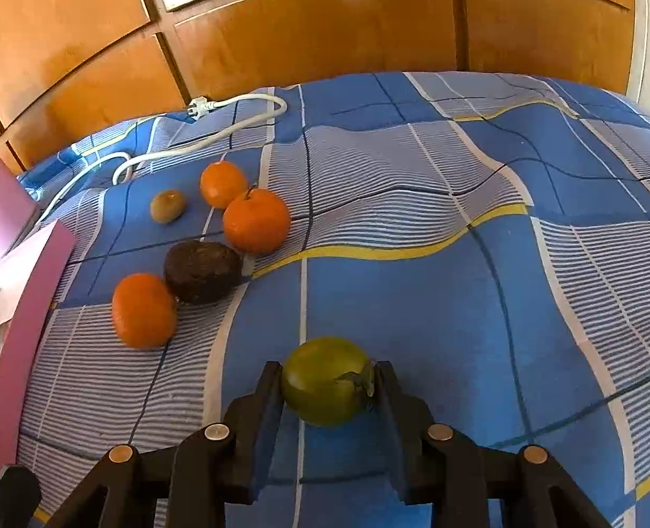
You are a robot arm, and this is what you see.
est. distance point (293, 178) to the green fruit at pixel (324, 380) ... 17.2 cm
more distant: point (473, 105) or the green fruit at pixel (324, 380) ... point (473, 105)
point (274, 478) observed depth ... 10.1 cm
